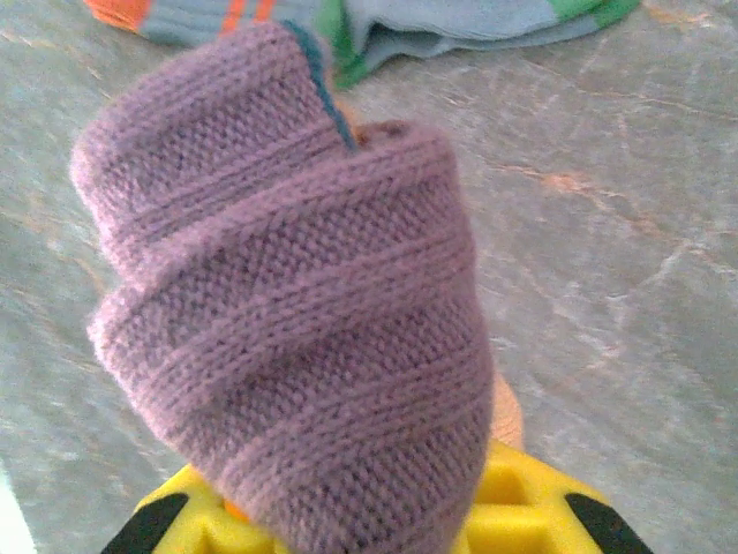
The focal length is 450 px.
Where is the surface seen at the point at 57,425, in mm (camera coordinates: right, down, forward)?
(-190, 91, 268)

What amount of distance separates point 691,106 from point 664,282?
0.09 metres

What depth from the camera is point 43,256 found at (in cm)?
29.0

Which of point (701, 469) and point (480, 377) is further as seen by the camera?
point (701, 469)

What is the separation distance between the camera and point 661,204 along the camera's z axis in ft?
0.69

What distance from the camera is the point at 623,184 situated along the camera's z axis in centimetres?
21.7

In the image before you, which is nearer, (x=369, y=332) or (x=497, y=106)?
(x=369, y=332)

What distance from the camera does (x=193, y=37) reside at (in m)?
0.28

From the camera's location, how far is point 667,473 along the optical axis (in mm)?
194

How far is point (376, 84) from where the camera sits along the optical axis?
255 mm

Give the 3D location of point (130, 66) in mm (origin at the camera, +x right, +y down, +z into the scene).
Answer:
(-163, -138, 299)

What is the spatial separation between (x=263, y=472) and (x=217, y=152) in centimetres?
3.9

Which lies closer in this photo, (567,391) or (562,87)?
(567,391)

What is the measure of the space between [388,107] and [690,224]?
162mm

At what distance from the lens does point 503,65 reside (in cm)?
24.0

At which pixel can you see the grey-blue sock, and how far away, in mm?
(461,28), 233 mm

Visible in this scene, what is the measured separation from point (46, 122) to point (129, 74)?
0.07m

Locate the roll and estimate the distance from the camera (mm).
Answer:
(301,313), 53 mm

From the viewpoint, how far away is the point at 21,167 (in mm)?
307
